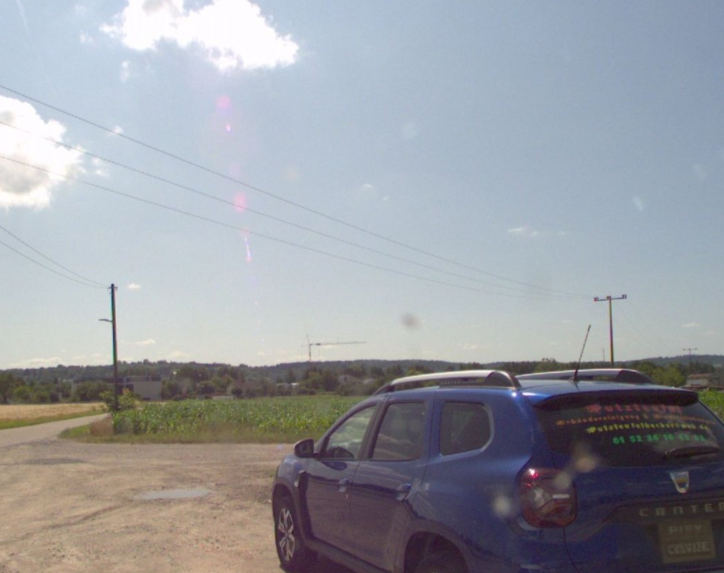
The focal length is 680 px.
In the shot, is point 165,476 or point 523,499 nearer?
point 523,499

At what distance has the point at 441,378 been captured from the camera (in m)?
4.56

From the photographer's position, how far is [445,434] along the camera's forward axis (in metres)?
3.90

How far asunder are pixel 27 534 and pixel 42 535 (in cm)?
24

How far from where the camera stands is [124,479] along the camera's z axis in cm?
1186

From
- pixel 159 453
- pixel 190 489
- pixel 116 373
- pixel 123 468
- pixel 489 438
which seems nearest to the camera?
pixel 489 438

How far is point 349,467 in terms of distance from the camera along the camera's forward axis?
4.97 metres

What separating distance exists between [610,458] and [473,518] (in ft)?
2.30

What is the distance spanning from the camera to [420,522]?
3.85m

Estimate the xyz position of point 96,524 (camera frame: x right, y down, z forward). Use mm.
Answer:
(-3276, 2862, 7666)

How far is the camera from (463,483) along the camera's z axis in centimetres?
358

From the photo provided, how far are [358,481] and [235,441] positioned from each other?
15745 mm

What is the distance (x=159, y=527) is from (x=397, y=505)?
4.52m

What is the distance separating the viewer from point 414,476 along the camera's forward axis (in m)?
3.89

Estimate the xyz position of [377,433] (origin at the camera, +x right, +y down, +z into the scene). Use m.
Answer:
(0.09, 1.03, 4.74)

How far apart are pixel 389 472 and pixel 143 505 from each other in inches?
239

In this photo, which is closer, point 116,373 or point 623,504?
point 623,504

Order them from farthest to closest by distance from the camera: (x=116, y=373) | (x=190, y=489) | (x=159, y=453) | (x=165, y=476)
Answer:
(x=116, y=373) → (x=159, y=453) → (x=165, y=476) → (x=190, y=489)

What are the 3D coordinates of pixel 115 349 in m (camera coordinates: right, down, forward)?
(-15.10, 3.72, 39.42)

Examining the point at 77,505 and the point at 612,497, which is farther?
the point at 77,505

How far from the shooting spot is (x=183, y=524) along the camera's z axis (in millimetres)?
7880

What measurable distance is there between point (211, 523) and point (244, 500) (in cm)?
163

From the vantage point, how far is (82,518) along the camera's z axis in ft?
26.9
